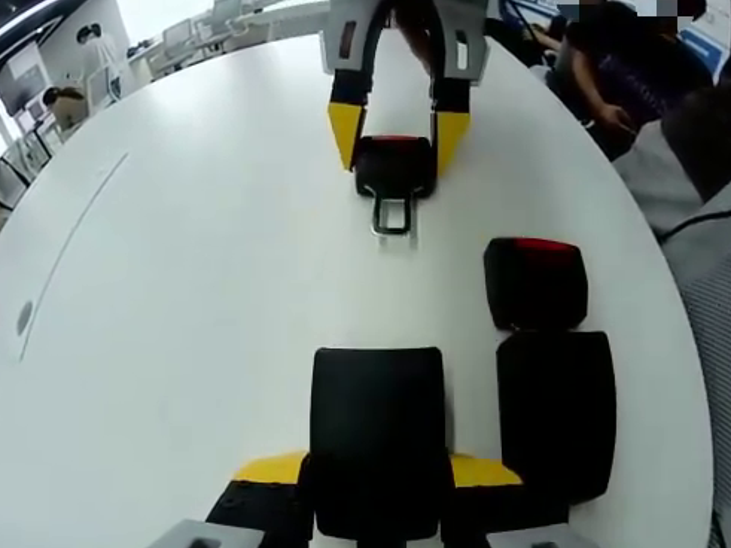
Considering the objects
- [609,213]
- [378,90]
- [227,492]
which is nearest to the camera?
[227,492]

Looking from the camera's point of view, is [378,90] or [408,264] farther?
[378,90]

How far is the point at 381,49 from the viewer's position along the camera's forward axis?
1.342 ft

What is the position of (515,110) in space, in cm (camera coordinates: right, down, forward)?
(16.0, -18.1, 28.4)

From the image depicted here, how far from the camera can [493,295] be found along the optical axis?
145mm

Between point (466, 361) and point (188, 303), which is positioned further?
point (188, 303)

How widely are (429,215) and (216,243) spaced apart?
14.3cm

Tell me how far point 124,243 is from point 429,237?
0.245m

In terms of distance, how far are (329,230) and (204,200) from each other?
4.52 inches

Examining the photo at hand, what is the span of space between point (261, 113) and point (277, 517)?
0.349 metres

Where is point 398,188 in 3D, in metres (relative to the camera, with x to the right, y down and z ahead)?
(0.021, -0.055, 0.198)

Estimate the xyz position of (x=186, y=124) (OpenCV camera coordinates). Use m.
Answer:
(-0.222, -0.192, 0.320)

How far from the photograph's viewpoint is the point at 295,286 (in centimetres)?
17.5

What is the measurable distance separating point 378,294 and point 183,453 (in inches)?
5.39

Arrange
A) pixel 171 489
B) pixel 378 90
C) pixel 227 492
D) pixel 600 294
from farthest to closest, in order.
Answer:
1. pixel 378 90
2. pixel 600 294
3. pixel 171 489
4. pixel 227 492

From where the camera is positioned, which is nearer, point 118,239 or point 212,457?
point 212,457

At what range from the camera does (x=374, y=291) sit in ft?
0.559

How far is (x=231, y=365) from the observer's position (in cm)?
15.1

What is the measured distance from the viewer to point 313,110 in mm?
290

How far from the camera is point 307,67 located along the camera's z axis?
37.8cm

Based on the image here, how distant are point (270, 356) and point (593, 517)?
19.2cm

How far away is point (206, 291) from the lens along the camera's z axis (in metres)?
0.178

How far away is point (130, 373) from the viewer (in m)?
0.150
